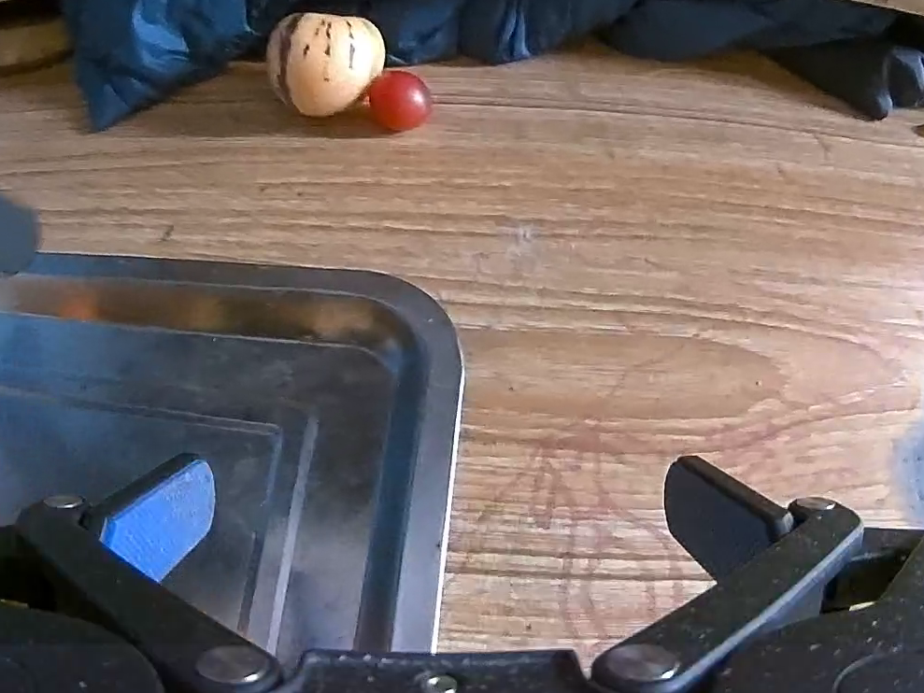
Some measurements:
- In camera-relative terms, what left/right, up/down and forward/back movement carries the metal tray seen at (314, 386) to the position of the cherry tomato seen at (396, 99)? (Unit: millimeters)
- right 22 mm; up 105 mm; forward 53 mm
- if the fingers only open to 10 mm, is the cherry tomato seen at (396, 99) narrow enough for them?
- nope
